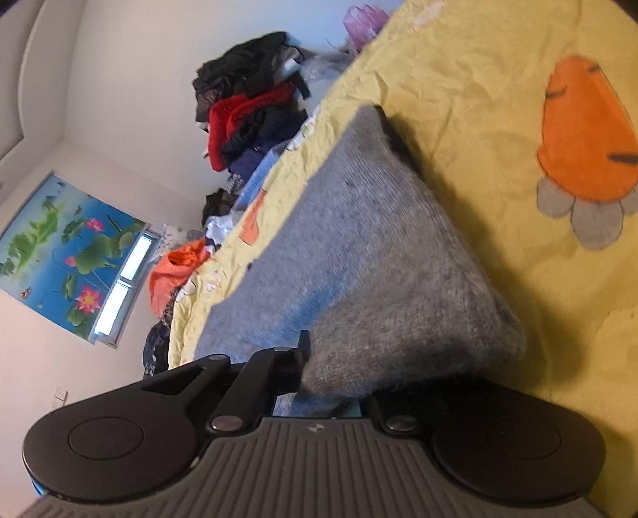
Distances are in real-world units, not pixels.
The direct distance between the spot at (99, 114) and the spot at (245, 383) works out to 128.9 inches.
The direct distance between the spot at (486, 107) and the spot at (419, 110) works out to 2.9 inches.
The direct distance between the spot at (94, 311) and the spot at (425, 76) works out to 100.0 inches.
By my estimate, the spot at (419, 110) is 7.5 inches from the camera.
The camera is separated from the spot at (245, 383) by 2.8 inches.
